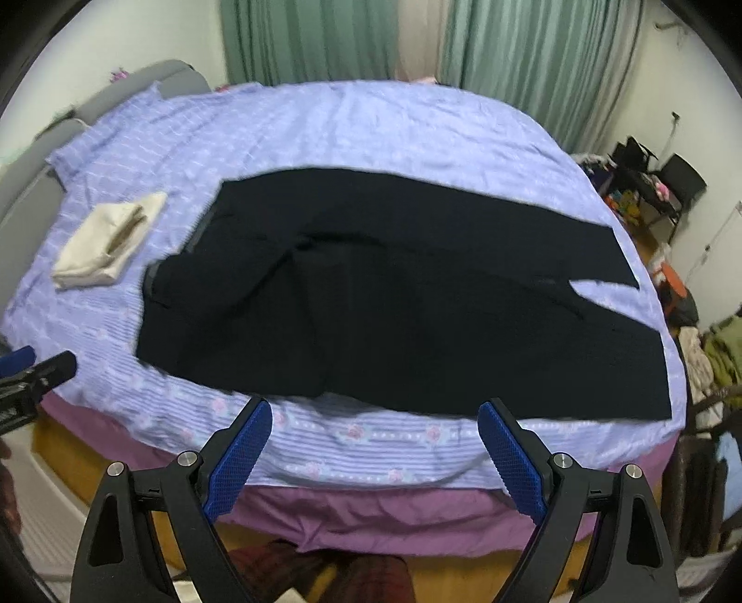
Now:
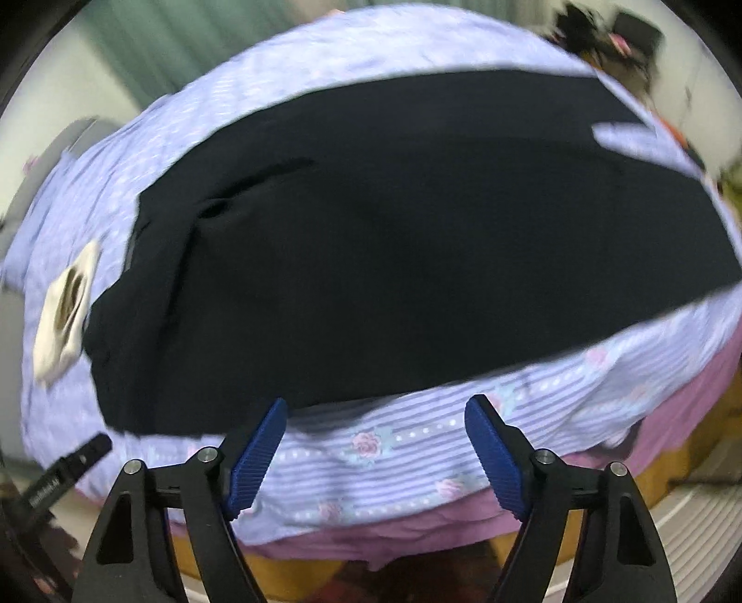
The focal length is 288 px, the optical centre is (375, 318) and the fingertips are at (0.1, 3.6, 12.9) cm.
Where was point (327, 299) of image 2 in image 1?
[364, 340]
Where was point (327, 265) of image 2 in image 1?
[371, 321]
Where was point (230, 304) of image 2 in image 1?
[297, 318]
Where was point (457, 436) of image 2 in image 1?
[409, 445]
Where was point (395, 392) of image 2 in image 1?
[383, 406]
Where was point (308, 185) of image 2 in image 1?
[375, 264]
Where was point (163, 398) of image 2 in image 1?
[210, 357]
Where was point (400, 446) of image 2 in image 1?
[374, 440]
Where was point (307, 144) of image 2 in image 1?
[379, 224]
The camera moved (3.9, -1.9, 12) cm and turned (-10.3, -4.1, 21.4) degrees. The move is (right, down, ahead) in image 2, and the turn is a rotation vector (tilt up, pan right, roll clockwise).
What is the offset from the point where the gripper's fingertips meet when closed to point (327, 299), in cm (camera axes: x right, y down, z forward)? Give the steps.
Match in image 1: (364, 340)
Lens distortion: small
Without the rotation = (364, 340) rotated by (10.3, 4.1, -21.4) degrees = (383, 288)
Shift in x = 383 − 327 = 56 px
Pixels from centre = 383 − 375 = 8 px
Depth = (focal length × move right − pixels from centre × move ahead) / shift = (288 × 3.9 − 8 × 12) / 56 = (1123.2 − 96) / 56 = 1027.2 / 56 = 18.3 cm
Right of the camera = (x − centre x) × depth / focal length = (327 − 375) × 18.3 / 288 = -3.1 cm
Down from the camera = (y − centre y) × depth / focal length = (299 − 318) × 18.3 / 288 = -1.2 cm
From the fingertips = (right, down, depth) − fingertips = (-3.1, -1.2, 18.3) − (0.1, 3.6, 12.9) = (-3.2, -4.8, 5.4) cm
Between the fingers? no
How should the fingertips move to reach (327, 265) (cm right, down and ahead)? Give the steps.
Match in image 1: (371, 321)
Lens distortion: small
Without the rotation = (371, 321) rotated by (10.3, 4.1, -21.4) degrees = (383, 267)
Shift in x = 383 − 327 = 56 px
Pixels from centre = 383 − 375 = 8 px
Depth = (focal length × move right − pixels from centre × move ahead) / shift = (288 × 3.9 − 8 × 12) / 56 = (1123.2 − 96) / 56 = 1027.2 / 56 = 18.3 cm
Right of the camera ≈ -3.2 cm
Down from the camera ≈ -3.4 cm
From the fingertips = (right, down, depth) − fingertips = (-3.2, -3.4, 18.3) − (0.1, 3.6, 12.9) = (-3.3, -7.0, 5.4) cm
Between the fingers? no
